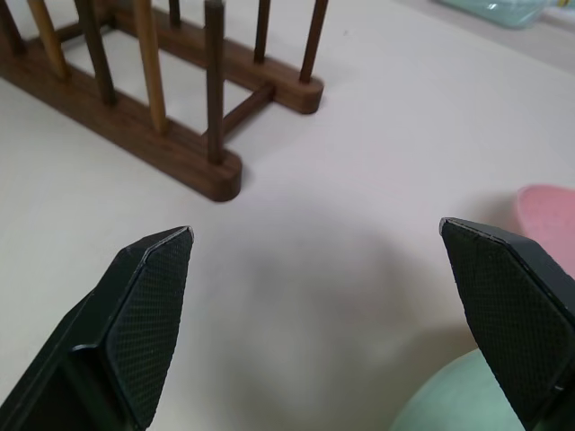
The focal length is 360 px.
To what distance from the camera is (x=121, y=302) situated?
6.3cm

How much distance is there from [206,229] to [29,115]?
13.9cm

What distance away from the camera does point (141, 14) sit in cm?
14.4

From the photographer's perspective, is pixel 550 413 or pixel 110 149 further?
pixel 110 149

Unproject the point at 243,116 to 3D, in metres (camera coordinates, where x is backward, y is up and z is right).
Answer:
(-0.227, 0.063, -0.025)

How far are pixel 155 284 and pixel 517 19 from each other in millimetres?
519

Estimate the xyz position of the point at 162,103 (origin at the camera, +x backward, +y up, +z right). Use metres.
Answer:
(-0.177, 0.056, -0.060)

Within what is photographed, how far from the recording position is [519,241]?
0.07 meters

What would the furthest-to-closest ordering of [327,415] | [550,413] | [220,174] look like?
1. [220,174]
2. [327,415]
3. [550,413]

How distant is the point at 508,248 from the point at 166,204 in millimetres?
153

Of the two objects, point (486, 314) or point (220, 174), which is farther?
point (220, 174)

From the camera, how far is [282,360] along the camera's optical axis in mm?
139

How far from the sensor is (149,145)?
187mm

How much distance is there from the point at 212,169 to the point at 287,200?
43mm

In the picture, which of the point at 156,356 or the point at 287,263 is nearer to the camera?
the point at 156,356

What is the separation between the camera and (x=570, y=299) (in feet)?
0.20

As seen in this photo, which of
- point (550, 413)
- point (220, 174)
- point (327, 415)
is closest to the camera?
point (550, 413)

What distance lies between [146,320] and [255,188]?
0.13m

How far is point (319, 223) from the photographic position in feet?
0.61

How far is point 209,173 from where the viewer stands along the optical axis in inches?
7.00

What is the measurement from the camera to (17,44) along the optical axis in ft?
0.69

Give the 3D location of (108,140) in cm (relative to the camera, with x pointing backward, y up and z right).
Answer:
(-20.6, 4.4, -10.2)

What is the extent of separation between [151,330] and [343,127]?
7.92 inches
